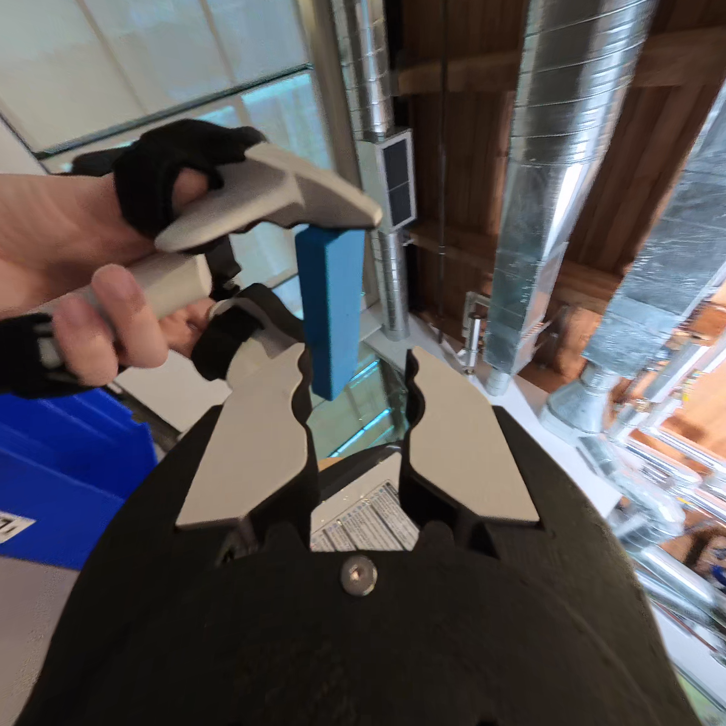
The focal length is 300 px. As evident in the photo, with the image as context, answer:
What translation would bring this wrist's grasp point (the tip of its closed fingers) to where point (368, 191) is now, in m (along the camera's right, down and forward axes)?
(0.045, -1.451, 2.450)

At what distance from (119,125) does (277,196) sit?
2885 millimetres

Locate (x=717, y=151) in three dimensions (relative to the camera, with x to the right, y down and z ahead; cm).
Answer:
(133.5, -79.6, 114.8)

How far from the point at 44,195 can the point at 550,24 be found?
1902 millimetres

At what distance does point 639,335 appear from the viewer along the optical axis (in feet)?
5.68

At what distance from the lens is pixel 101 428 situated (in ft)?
1.57

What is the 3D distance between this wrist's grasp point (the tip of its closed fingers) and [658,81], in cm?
220.3

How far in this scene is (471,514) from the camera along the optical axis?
0.06m

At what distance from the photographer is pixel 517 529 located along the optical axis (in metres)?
0.06

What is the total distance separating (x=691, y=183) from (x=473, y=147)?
1650 millimetres

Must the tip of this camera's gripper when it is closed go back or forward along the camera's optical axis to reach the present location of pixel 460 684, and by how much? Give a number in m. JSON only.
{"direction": "back", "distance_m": 0.106}

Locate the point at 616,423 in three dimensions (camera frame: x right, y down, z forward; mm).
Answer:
(1822, 434, 2189)

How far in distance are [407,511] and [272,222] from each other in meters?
0.12

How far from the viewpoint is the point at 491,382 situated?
3.00 metres

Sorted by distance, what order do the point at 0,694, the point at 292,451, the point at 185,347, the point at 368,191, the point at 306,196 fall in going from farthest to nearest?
the point at 368,191 > the point at 0,694 > the point at 185,347 > the point at 306,196 > the point at 292,451

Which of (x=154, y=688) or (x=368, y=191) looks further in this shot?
(x=368, y=191)

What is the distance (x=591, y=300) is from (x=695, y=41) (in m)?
1.27

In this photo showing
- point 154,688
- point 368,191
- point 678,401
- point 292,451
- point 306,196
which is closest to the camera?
point 154,688

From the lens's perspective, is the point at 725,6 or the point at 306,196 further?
the point at 725,6

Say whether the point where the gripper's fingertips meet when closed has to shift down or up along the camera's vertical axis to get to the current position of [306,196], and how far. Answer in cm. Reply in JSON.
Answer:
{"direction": "up", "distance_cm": 5.2}

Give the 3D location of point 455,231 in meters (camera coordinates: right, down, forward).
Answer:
(0.917, -1.298, 3.008)

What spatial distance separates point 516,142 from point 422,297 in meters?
2.66

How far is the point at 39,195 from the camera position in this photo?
11.6cm

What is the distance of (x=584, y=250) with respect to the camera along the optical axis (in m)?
2.30

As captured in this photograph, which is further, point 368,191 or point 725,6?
point 368,191

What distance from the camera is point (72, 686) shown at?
42mm

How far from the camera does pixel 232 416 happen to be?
0.291 ft
